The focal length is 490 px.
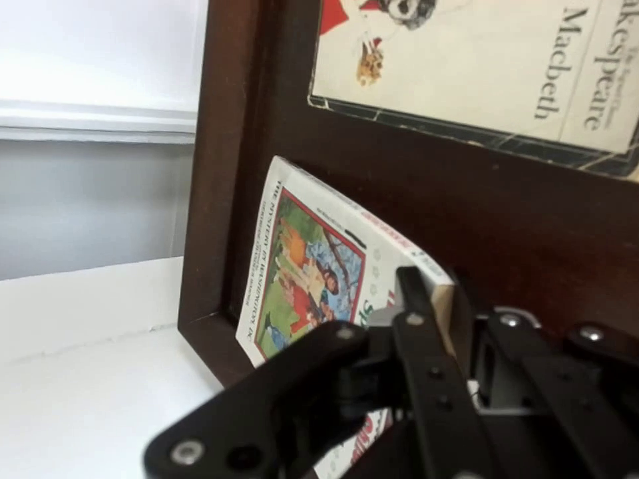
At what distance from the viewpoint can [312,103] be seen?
0.278 m

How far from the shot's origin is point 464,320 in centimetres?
13.9

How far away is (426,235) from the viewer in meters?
0.247

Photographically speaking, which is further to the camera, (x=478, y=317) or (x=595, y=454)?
(x=478, y=317)

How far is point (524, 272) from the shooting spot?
0.686ft

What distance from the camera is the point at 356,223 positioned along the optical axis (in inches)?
8.79

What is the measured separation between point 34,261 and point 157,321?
43.55 inches

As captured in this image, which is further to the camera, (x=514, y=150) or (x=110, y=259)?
(x=110, y=259)

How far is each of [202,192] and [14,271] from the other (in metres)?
1.239

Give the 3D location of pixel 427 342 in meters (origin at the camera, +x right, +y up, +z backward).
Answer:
(0.026, -0.025, -0.115)

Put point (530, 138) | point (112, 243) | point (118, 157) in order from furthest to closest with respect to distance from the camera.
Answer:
point (112, 243), point (118, 157), point (530, 138)

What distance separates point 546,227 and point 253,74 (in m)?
0.223

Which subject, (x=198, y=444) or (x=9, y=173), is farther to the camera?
(x=9, y=173)

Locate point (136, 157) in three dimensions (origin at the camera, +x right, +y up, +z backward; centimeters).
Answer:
(-51.8, 23.4, -142.0)

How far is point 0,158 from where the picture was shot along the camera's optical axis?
1190mm

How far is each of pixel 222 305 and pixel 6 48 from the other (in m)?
0.995

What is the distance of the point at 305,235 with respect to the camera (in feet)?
0.851

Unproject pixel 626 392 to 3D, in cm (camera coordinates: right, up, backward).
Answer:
(7.0, -3.5, -10.8)

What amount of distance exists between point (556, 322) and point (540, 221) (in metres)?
0.043

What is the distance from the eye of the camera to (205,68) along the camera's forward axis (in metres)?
0.339

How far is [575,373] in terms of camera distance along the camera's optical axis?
0.313 feet

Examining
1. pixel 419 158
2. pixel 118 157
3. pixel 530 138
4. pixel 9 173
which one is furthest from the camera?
pixel 118 157

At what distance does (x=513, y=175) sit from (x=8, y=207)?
1.361 meters
